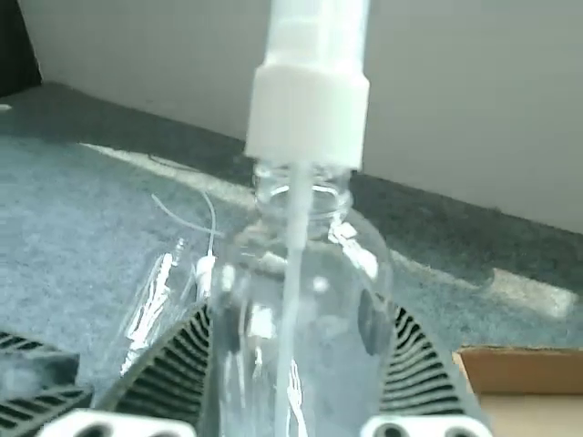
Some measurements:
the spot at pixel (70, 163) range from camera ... 0.477 m
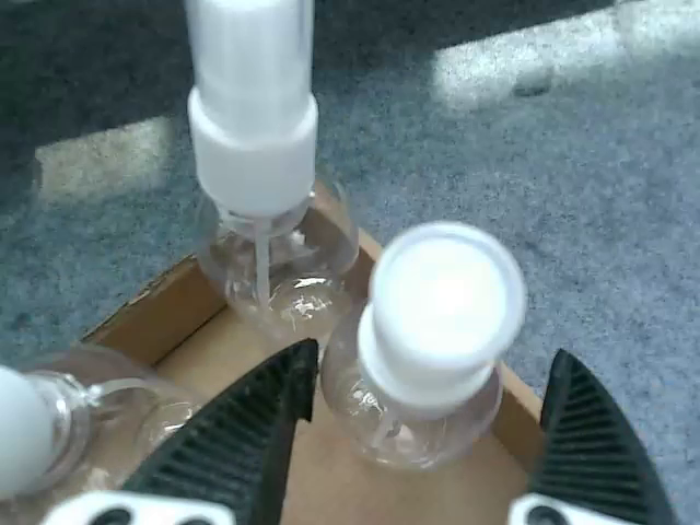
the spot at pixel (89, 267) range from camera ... 0.211 m
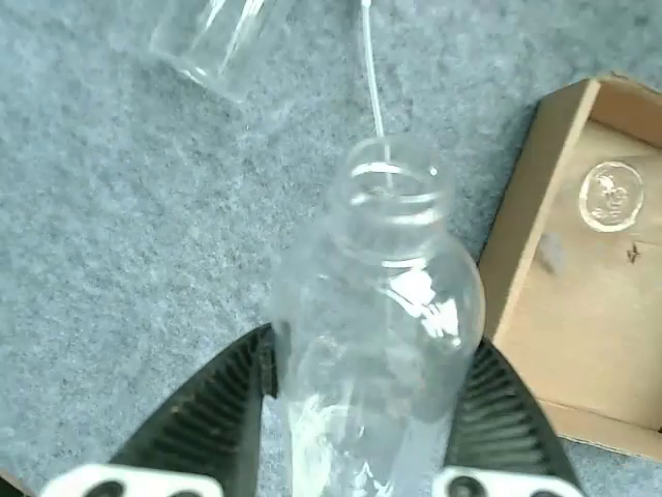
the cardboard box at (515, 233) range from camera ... 0.211 m
